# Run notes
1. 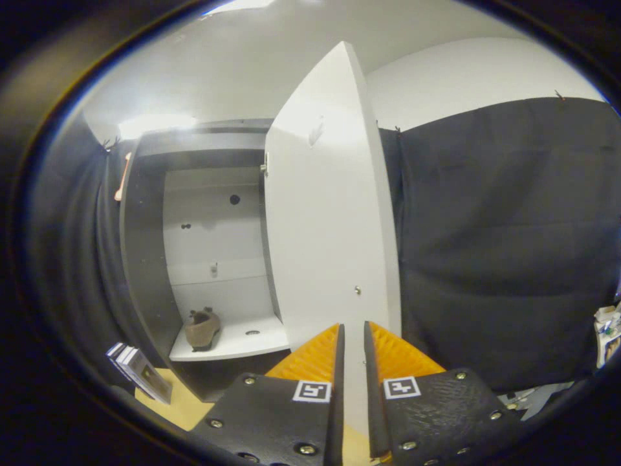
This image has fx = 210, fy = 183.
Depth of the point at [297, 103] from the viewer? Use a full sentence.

Looking through the camera, the point at [297, 103] is about 281 mm away.

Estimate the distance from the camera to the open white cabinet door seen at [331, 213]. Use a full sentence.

From where the picture was taken, the open white cabinet door seen at [331, 213] is about 199 mm away.

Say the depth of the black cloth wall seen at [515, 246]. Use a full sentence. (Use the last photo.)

The black cloth wall seen at [515, 246] appears at a camera distance of 534 mm.

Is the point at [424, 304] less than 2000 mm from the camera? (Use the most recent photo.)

Yep

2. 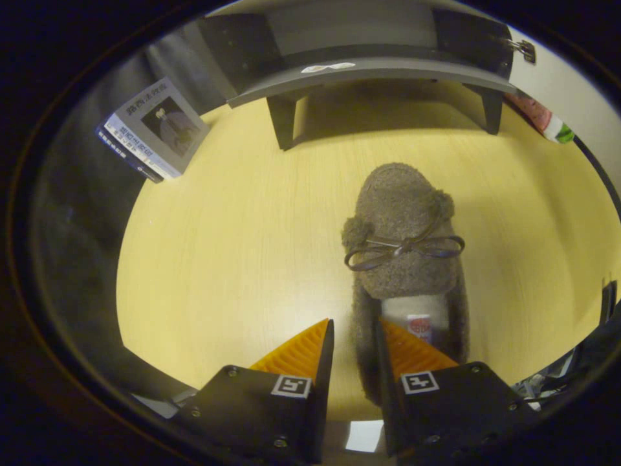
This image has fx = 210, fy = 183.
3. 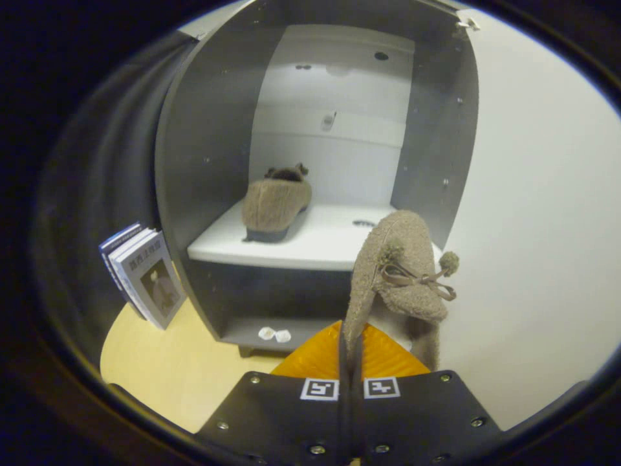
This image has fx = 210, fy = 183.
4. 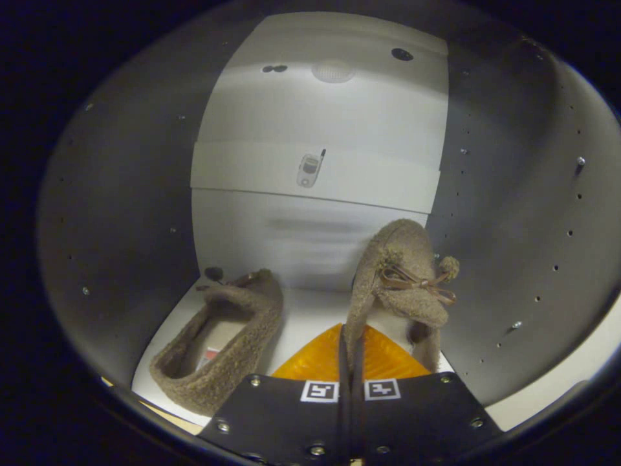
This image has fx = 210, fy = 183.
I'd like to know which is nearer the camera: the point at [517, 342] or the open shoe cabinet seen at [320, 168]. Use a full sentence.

In the comparison between the point at [517, 342] and the open shoe cabinet seen at [320, 168], the closer to the camera is the point at [517, 342].

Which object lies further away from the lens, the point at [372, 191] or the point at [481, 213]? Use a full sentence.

Looking at the point at [372, 191] and the point at [481, 213], the one further back is the point at [372, 191].

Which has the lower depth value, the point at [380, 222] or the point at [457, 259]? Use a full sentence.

Between the point at [380, 222] and the point at [457, 259], the lens is nearest to the point at [457, 259].

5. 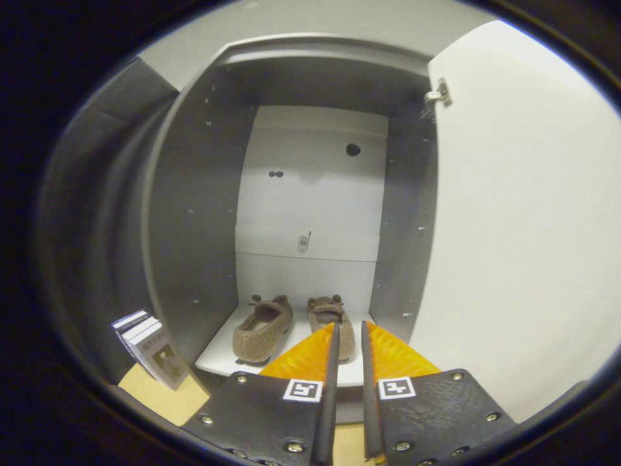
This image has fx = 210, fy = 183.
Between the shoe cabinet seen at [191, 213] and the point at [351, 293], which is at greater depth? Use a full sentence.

Of the shoe cabinet seen at [191, 213] and the point at [351, 293], the one farther from the camera is the point at [351, 293].

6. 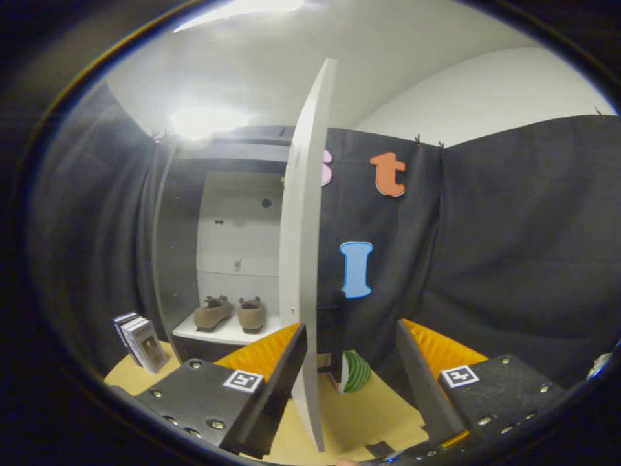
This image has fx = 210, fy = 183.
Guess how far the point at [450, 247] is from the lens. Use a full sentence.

Seen from the camera, the point at [450, 247] lies at a depth of 882 mm.

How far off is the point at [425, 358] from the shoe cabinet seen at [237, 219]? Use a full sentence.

From the shoe cabinet seen at [237, 219] to the point at [425, 358] it is 850 mm.

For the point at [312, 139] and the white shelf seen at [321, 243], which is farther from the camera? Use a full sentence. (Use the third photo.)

Of the pair the point at [312, 139] and the white shelf seen at [321, 243], the one farther out is the point at [312, 139].

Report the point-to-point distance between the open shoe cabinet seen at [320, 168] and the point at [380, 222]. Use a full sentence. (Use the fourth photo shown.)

Going straight from the open shoe cabinet seen at [320, 168] to the point at [380, 222] covers 124 mm.

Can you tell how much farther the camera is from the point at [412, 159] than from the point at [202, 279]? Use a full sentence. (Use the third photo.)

The additional distance from the camera to the point at [412, 159], beyond the point at [202, 279], is 59 mm.

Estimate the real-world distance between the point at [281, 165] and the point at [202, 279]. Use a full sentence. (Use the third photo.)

A straight line from the point at [281, 165] to the point at [202, 279] would be 279 mm long.

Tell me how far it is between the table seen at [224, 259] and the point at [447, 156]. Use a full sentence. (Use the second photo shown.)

A straight line from the table seen at [224, 259] to the point at [447, 156] would be 309 mm long.

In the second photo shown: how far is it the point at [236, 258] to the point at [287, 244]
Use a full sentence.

The straight-line distance between the point at [236, 258] and the point at [287, 244] is 65 mm.

